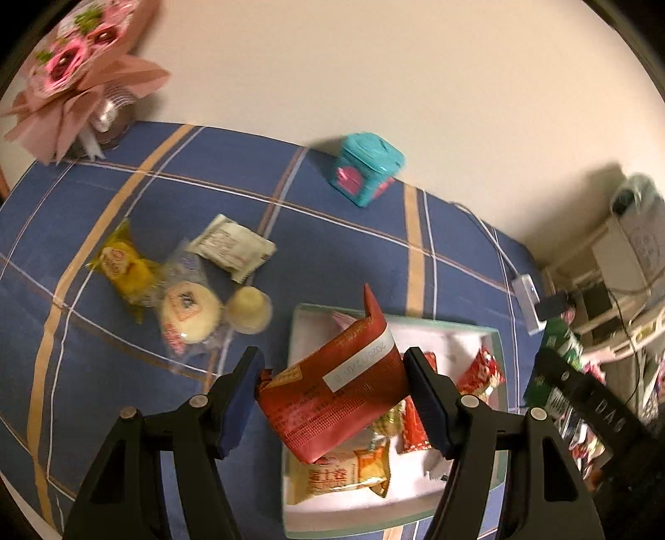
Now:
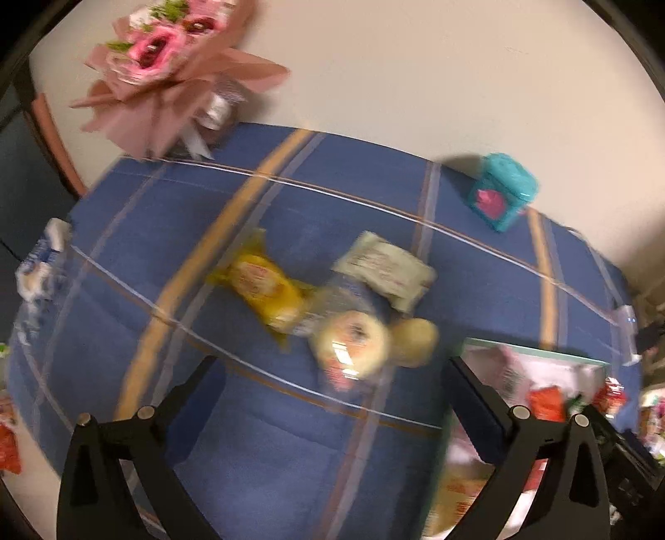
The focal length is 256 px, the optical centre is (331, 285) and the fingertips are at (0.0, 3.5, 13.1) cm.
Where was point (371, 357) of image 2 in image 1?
[200, 322]
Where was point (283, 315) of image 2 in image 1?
[135, 290]
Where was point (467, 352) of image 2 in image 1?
[299, 316]
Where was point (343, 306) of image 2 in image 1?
[176, 278]
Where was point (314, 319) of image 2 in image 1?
[156, 291]
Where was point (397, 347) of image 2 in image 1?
[229, 313]
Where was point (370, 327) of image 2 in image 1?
[199, 295]
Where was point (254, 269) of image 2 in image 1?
[115, 253]
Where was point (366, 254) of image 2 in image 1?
[213, 233]
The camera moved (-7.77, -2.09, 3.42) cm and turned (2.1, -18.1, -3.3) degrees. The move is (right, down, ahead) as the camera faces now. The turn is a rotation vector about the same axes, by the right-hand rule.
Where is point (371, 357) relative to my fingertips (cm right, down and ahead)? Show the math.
Same point in image 1: (200, 322)
Lens distortion: too large to triangulate
Depth ≈ 18.8 cm
Right of the camera ≈ 3.1 cm
Down from the camera ≈ 5.6 cm
From the fingertips = (right, down, depth) − fingertips = (3.1, 5.6, 18.8) − (0.0, 3.5, 13.1) = (3.1, 2.1, 5.7) cm
Would the fingertips close on that exact spot? no
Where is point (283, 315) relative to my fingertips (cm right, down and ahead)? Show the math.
Same point in image 1: (135, 290)
Lens distortion: too large to triangulate
Depth ≈ 19.8 cm
Right of the camera = (x − centre x) × depth / focal length = (283 − 331) × 19.8 / 256 = -3.7 cm
Down from the camera = (y − centre y) × depth / focal length = (315 − 285) × 19.8 / 256 = 2.3 cm
From the fingertips = (right, down, depth) − fingertips = (-3.7, 2.3, 19.8) − (0.0, 3.5, 13.1) = (-3.7, -1.2, 6.7) cm
Would the fingertips close on that exact spot? no
